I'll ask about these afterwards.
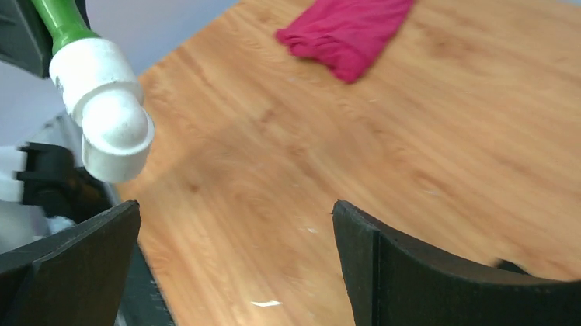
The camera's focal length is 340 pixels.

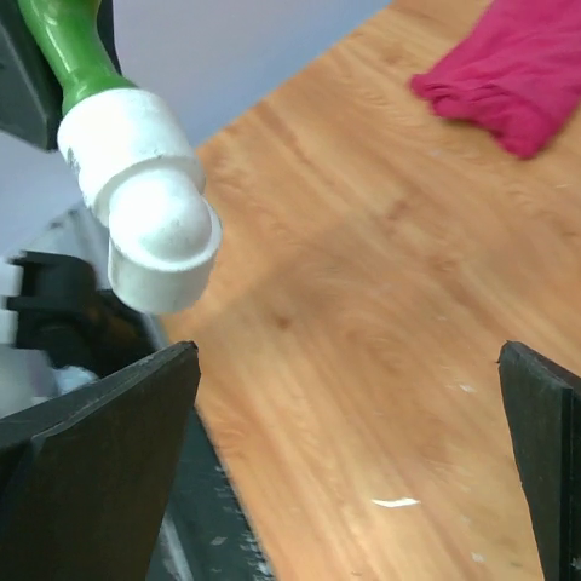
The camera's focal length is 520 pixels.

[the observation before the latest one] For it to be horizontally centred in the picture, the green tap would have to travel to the right.
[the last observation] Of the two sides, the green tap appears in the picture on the left.
